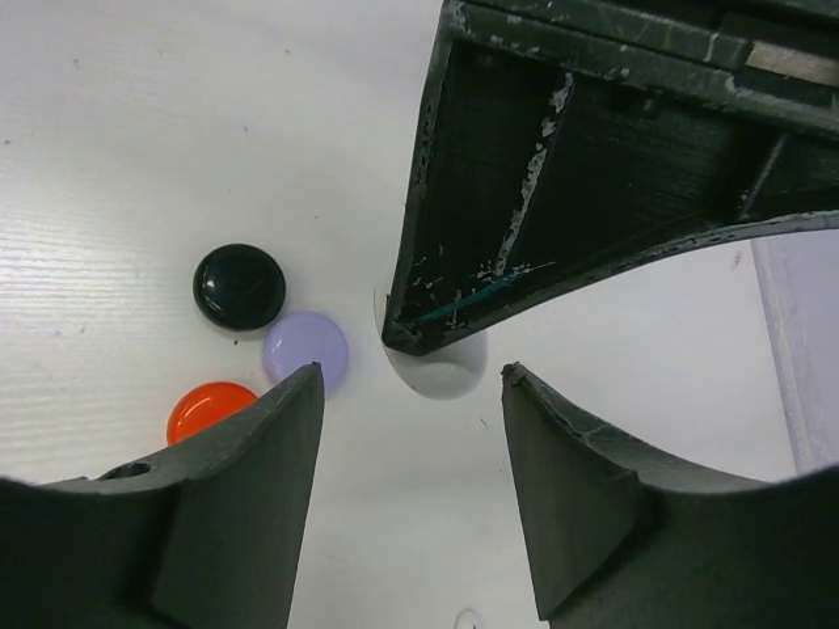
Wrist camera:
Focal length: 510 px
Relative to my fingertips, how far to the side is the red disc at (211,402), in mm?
103 left
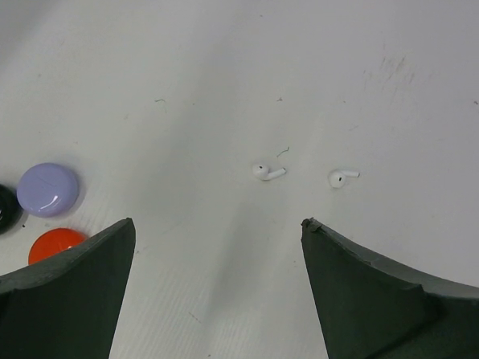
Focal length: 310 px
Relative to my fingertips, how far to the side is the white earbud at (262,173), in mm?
41 right
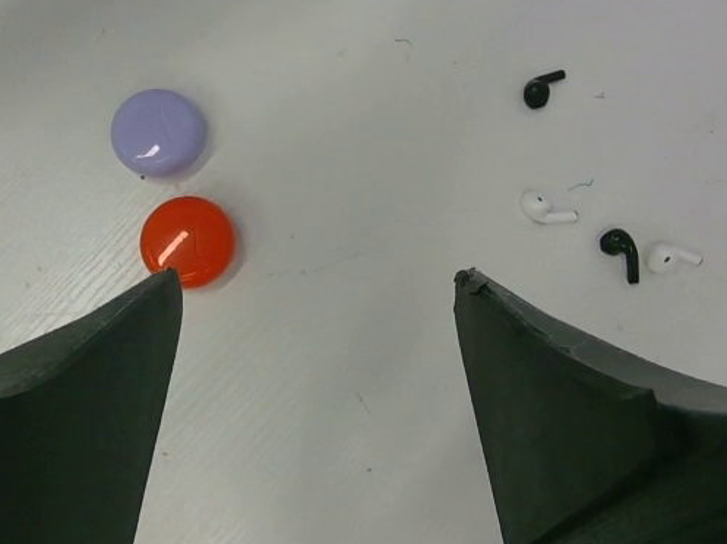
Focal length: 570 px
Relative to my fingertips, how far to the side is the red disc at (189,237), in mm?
67 left
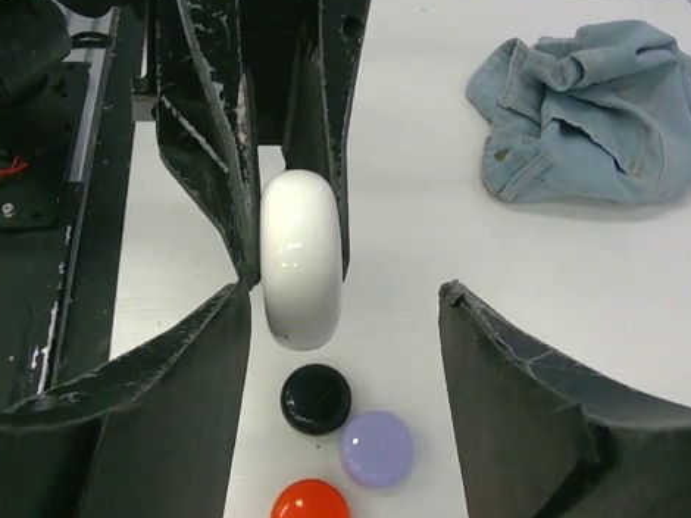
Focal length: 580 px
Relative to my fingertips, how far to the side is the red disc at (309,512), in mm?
24 left
